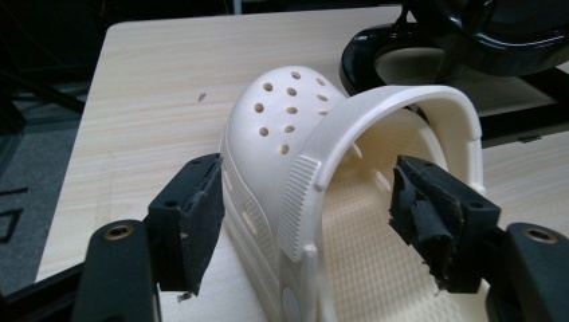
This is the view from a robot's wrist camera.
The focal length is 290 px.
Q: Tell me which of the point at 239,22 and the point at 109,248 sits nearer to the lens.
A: point at 109,248
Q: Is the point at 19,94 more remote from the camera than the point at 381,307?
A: Yes
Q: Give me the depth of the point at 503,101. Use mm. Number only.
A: 323
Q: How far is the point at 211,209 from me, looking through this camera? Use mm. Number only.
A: 87
